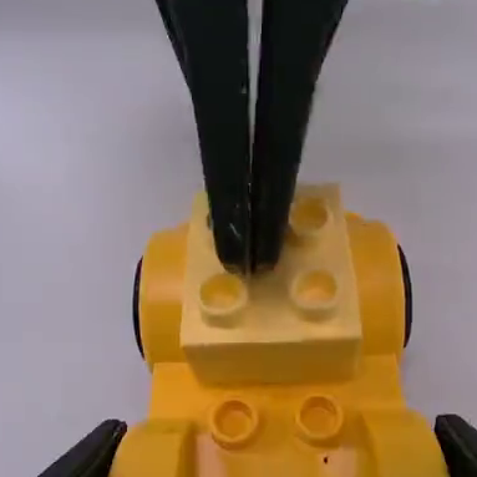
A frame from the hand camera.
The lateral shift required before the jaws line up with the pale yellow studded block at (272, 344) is 0.3 centimeters to the left.
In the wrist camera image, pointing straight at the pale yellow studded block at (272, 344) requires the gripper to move up.
